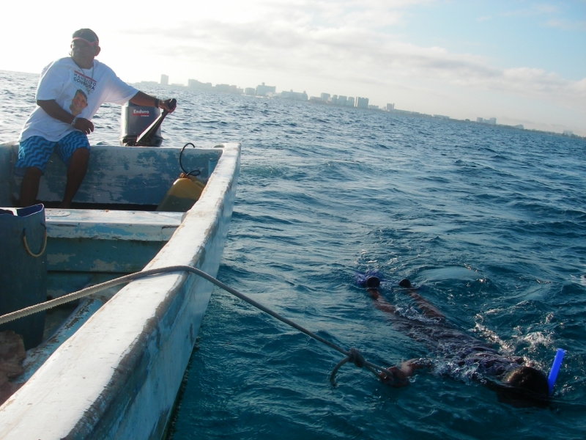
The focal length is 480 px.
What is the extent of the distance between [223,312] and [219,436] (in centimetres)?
143

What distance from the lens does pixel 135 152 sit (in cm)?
472

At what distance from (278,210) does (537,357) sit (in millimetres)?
4608

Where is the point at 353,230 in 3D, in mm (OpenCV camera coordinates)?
(854, 150, 6844)

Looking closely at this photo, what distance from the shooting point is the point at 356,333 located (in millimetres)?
3861

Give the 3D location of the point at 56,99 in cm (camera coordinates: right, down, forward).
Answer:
(-183, -93, 375)

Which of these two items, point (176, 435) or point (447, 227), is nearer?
point (176, 435)

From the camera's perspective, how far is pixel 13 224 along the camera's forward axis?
218 cm

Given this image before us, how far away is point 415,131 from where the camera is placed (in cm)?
4519

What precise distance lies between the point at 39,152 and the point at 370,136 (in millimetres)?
25457

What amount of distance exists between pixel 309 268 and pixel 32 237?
3216 mm

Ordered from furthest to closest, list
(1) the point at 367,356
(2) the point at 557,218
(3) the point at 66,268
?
(2) the point at 557,218, (1) the point at 367,356, (3) the point at 66,268

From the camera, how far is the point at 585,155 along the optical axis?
4303cm

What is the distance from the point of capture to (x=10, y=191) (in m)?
4.09

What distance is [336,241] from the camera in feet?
20.4

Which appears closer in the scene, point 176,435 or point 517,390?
point 176,435

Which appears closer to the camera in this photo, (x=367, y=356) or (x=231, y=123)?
(x=367, y=356)

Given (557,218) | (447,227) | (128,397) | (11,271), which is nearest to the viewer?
(128,397)

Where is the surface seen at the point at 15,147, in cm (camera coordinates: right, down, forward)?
(-235, -61, 410)

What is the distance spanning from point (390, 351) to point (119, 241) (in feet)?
7.00

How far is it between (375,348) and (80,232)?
2.25 meters

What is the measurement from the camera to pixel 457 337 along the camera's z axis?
3.91 metres

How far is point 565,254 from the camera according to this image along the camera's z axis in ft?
22.7
